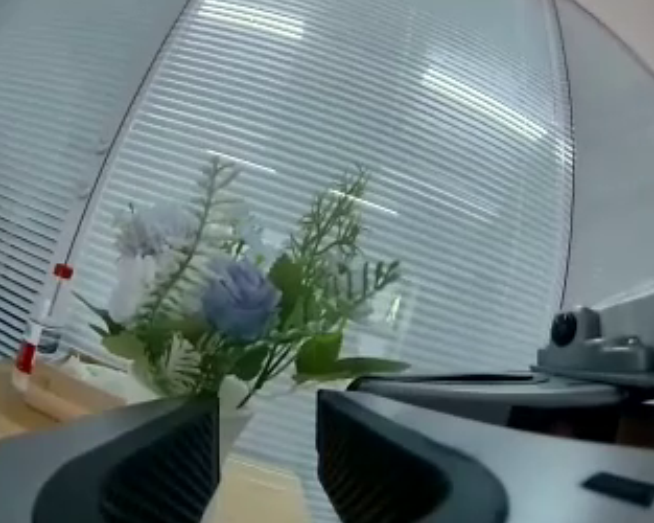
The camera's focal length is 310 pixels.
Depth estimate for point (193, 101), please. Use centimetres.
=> 55.5 cm
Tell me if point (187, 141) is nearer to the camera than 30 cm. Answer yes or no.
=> no
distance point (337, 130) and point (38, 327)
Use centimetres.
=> 65.9 cm
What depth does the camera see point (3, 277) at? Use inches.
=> 17.2 in
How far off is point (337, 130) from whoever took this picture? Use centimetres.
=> 62.1 cm
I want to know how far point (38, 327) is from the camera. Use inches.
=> 14.5 in
